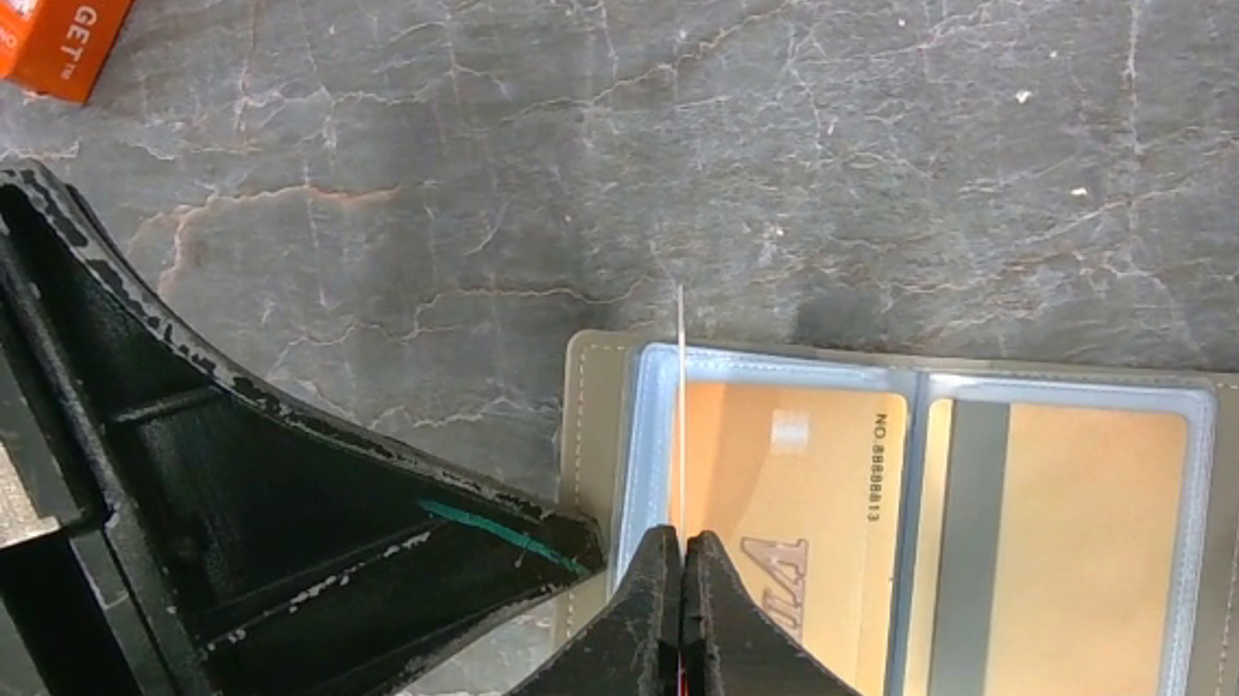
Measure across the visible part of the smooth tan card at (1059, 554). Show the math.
Real size ≈ 3.8 cm
Endpoints: (997, 549), (1172, 565)
Size in the image = √((1172 - 997)² + (565 - 549)²) = 176 px
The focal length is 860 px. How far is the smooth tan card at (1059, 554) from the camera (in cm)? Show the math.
Depth = focal length · real size / size in the image = 860 · 3.8 / 176 = 18.6 cm
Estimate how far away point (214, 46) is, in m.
0.260
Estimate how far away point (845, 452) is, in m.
0.194
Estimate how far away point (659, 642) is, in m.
0.097
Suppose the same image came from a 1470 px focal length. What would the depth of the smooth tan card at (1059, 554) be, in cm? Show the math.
Depth = focal length · real size / size in the image = 1470 · 3.8 / 176 = 31.7 cm
